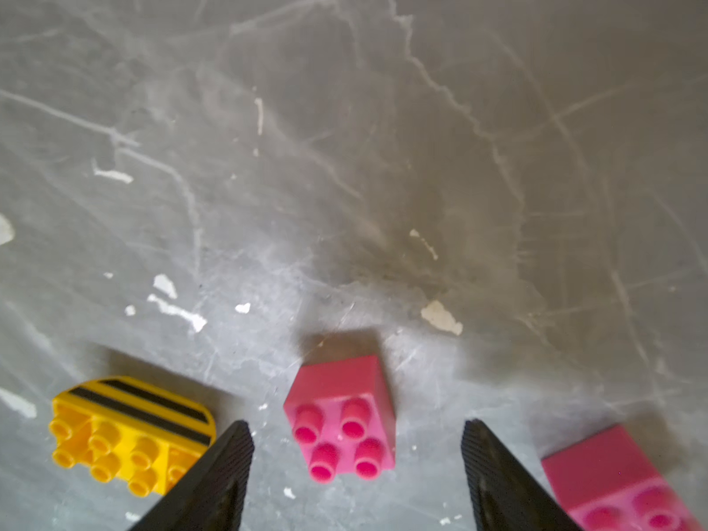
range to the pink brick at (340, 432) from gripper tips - 4 mm
